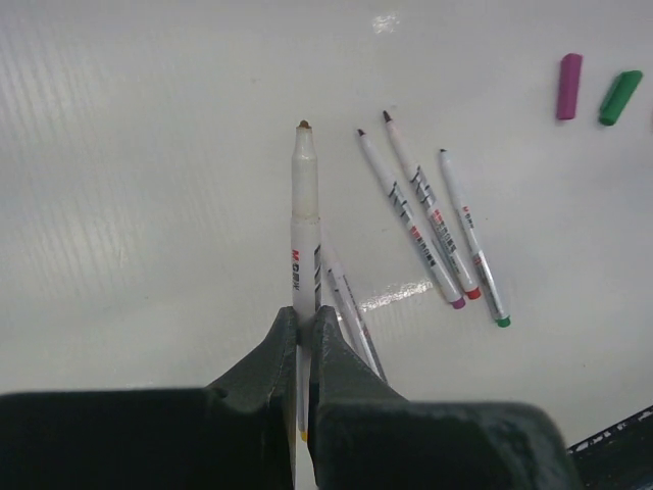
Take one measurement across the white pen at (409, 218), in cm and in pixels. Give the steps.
Actual size ≈ 13.0 cm
Opposite edges: (359, 130), (460, 307)
Size in pixels = sqrt((460 - 359)^2 + (307 - 130)^2) = 204 px
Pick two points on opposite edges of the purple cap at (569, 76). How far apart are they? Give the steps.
Actual size ≈ 4.4 cm
Opposite edges: (564, 120), (572, 53)
Size in pixels = sqrt((572 - 564)^2 + (120 - 53)^2) = 67 px
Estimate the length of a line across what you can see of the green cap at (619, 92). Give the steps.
Actual size ≈ 4.2 cm
Opposite edges: (602, 122), (632, 70)
Size in pixels = sqrt((632 - 602)^2 + (122 - 70)^2) = 60 px
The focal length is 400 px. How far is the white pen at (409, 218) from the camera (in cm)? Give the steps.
Distance from the camera = focal length * actual size / size in pixels = 400 * 13.0 / 204 = 25.5 cm
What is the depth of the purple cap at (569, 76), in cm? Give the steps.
Distance from the camera = focal length * actual size / size in pixels = 400 * 4.4 / 67 = 26.3 cm
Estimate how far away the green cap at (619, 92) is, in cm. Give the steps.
Distance from the camera = focal length * actual size / size in pixels = 400 * 4.2 / 60 = 28.0 cm
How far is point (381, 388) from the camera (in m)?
0.078
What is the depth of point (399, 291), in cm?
25.4
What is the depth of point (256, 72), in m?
0.214
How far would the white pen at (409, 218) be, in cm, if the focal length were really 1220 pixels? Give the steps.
Distance from the camera = focal length * actual size / size in pixels = 1220 * 13.0 / 204 = 77.7 cm
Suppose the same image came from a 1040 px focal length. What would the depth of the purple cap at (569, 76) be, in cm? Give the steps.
Distance from the camera = focal length * actual size / size in pixels = 1040 * 4.4 / 67 = 68.3 cm
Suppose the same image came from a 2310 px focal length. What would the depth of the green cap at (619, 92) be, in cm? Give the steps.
Distance from the camera = focal length * actual size / size in pixels = 2310 * 4.2 / 60 = 161.7 cm
